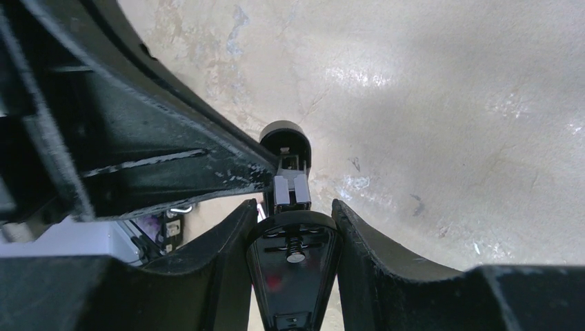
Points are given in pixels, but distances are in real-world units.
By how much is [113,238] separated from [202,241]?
0.855 meters

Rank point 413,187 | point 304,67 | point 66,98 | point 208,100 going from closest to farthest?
point 66,98
point 413,187
point 304,67
point 208,100

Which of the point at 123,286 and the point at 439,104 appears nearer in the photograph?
the point at 123,286

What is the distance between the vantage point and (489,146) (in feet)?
0.738

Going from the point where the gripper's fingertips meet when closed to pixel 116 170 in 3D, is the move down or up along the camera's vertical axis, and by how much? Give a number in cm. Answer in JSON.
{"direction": "up", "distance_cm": 2.6}

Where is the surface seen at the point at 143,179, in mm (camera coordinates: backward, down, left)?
(-135, 5, 70)

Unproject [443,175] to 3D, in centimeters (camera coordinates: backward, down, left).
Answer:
(-24.9, 0.5, -12.2)

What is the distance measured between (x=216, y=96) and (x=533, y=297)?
430 mm

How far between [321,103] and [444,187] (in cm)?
14.4

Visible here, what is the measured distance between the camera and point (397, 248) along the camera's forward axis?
8.6 centimetres

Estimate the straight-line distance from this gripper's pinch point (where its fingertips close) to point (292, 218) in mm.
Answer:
43

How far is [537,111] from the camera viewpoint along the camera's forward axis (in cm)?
20.3

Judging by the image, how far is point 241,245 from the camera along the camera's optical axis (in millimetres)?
93

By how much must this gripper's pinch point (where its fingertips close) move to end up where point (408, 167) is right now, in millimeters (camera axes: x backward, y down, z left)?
(-119, -28, -100)

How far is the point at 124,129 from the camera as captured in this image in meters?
0.122

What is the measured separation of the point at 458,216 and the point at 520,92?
10.4 centimetres

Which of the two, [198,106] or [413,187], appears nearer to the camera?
[198,106]

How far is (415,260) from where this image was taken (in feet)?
0.248

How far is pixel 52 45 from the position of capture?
0.102 metres

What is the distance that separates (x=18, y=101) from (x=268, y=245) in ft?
0.313

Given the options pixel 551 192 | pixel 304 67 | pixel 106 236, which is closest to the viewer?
pixel 551 192

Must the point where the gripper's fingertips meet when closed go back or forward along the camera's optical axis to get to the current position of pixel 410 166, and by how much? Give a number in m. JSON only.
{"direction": "forward", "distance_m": 0.118}

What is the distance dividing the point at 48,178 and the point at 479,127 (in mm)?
263

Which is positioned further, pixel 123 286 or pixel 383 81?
pixel 383 81

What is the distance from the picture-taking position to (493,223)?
0.761 feet

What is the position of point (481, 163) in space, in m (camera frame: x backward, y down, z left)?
(-0.230, -0.005, -0.142)

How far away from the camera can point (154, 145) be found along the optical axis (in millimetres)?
127
